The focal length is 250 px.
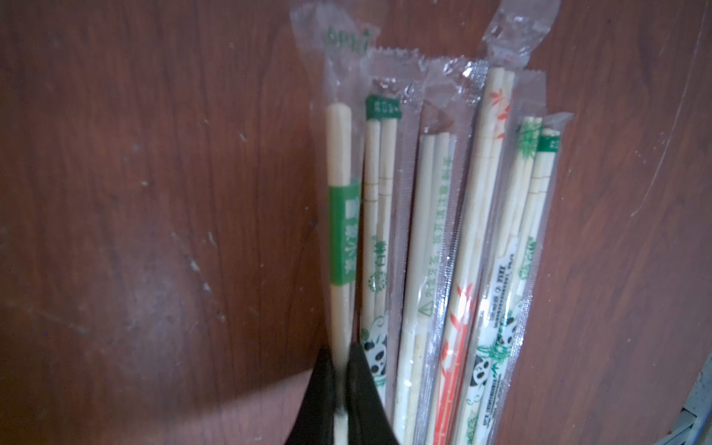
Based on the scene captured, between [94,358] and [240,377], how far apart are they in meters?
0.04

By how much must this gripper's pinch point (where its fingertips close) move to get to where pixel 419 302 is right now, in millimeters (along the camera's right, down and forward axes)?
(29, -19, 7)

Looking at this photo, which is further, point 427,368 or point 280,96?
point 427,368

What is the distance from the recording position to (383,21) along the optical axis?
0.08 metres

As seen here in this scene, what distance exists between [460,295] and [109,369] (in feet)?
0.41

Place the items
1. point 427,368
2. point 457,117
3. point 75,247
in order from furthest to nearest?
point 427,368 → point 457,117 → point 75,247

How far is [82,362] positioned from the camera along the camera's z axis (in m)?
0.07

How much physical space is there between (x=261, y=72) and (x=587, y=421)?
1.078 feet

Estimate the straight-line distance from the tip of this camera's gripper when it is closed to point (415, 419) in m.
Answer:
0.06

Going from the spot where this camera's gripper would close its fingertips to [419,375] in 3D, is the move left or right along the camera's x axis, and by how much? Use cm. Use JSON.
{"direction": "right", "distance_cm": 3.2}

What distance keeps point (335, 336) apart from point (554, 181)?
0.12 metres

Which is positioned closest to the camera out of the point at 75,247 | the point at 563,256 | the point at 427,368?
the point at 75,247

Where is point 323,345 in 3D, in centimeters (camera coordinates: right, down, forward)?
(-0.9, 4.5, 9.6)

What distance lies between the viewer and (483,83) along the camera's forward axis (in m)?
0.09

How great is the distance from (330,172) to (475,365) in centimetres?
12.1

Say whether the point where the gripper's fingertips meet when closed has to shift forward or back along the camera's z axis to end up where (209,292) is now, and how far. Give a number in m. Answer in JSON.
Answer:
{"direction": "back", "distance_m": 0.018}

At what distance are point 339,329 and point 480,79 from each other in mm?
96

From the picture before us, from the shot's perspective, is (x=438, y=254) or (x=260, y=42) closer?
(x=260, y=42)

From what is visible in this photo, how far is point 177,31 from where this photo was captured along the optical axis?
0.197 ft

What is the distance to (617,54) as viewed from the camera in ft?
0.38

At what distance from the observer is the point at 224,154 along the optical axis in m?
0.07

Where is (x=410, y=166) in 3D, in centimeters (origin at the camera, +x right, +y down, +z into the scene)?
(2.2, -1.7, 8.8)

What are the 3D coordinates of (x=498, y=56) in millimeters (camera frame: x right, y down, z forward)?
(56, -56, 91)

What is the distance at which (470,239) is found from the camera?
104 mm

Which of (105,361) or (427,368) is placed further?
(427,368)

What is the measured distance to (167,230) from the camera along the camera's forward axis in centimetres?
6.9

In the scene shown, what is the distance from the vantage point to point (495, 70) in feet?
0.29
